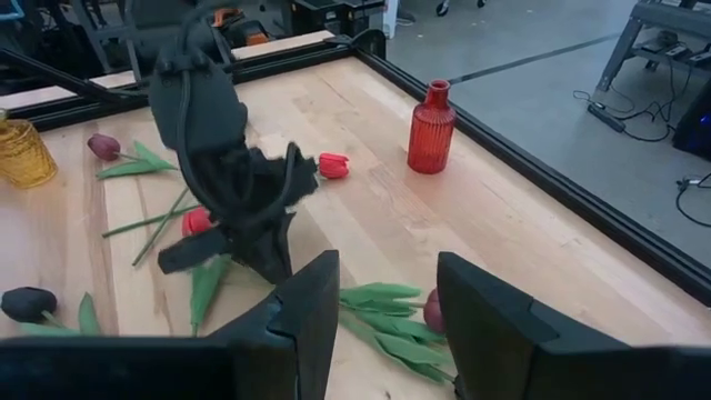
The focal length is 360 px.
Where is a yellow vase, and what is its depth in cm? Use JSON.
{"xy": [28, 167], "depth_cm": 50.3}
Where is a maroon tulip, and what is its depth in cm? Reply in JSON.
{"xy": [104, 146], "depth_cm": 54.4}
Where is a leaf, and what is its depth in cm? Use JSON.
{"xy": [87, 326], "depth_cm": 35.3}
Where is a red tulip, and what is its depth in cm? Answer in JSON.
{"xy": [331, 161], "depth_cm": 51.0}
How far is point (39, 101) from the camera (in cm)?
67.9
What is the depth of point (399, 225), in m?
0.458
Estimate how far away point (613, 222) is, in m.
0.437
